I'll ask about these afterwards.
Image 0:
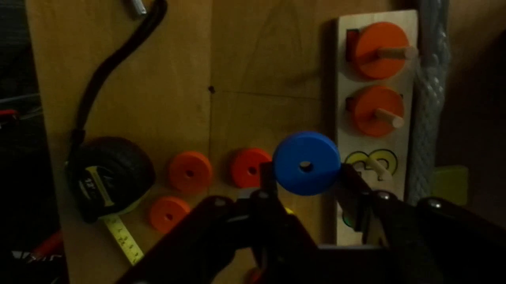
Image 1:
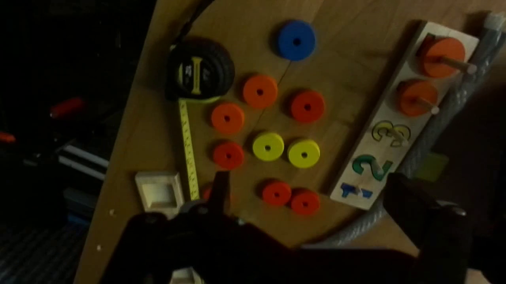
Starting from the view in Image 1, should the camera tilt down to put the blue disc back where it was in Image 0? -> no
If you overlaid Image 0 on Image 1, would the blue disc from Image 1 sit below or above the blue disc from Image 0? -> above
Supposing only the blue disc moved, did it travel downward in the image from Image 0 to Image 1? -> no
